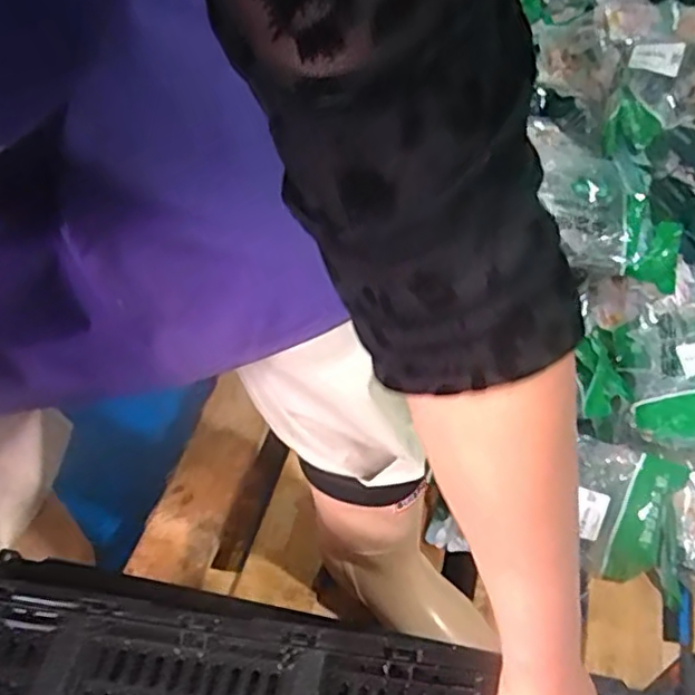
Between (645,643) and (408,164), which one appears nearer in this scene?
(408,164)

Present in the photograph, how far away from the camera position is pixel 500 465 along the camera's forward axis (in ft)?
1.054

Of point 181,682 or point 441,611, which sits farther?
point 441,611

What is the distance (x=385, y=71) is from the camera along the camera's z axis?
0.682 ft

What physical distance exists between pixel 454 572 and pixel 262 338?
467mm

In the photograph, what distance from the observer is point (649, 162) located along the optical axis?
949 mm

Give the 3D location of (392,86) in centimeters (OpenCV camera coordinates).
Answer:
(1.4, -7.3, 21.0)

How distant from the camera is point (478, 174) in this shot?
0.770 feet

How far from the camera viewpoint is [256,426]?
1.049 metres

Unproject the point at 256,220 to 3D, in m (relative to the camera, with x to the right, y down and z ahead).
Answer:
(-0.058, -0.081, 0.486)

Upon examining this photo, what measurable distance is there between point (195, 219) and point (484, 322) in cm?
28.6

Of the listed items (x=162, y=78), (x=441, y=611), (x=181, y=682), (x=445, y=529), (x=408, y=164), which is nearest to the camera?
(x=408, y=164)

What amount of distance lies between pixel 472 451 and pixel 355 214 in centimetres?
13.8

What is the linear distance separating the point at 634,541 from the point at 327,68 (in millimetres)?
759

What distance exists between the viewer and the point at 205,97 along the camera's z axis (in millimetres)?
457

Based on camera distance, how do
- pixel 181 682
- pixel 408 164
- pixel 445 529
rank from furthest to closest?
pixel 445 529 → pixel 181 682 → pixel 408 164

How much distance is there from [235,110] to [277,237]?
79mm

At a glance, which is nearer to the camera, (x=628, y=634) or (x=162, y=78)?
(x=162, y=78)

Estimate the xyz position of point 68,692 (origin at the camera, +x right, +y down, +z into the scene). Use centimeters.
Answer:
(-20.9, 26.0, 52.5)

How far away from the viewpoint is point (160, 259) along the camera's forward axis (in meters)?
0.538

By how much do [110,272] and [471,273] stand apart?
1.235 ft

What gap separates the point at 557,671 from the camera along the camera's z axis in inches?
14.48

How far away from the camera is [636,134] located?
3.107ft
